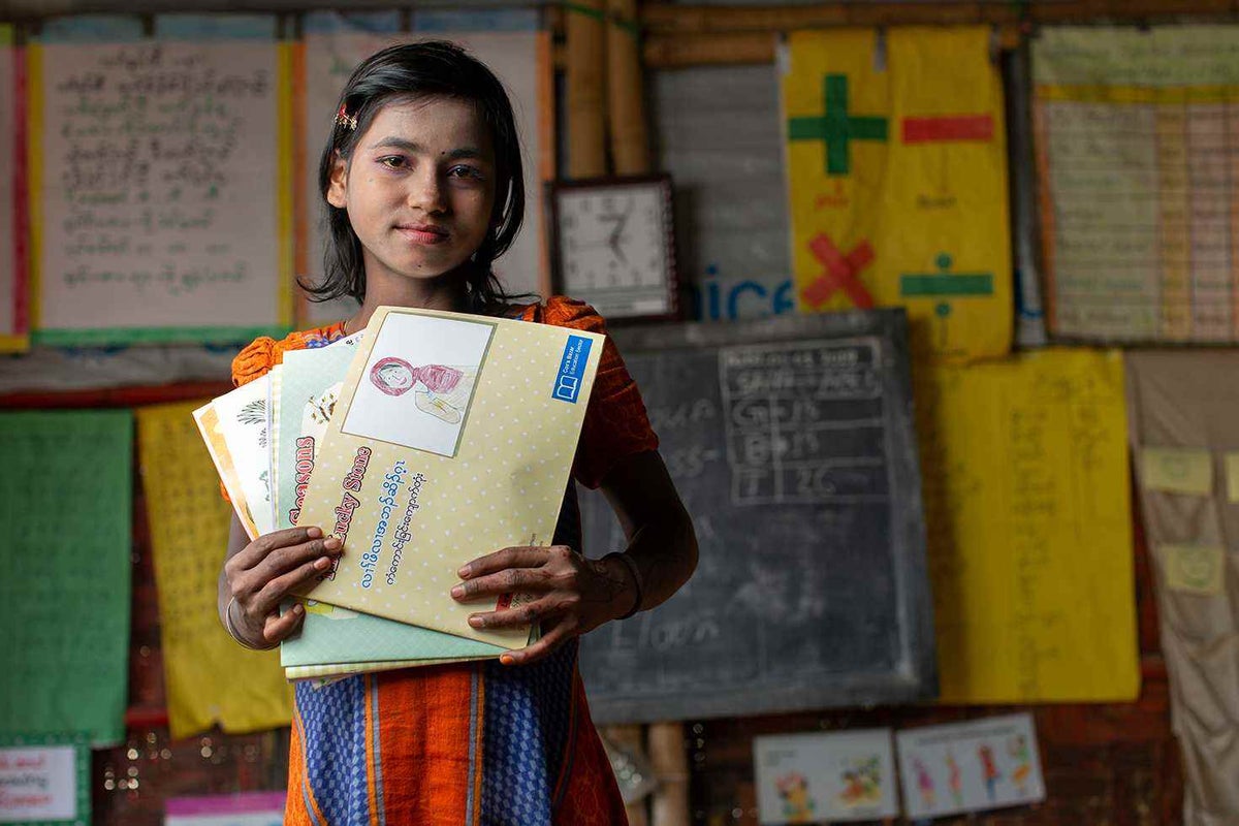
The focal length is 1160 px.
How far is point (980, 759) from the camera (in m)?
2.514
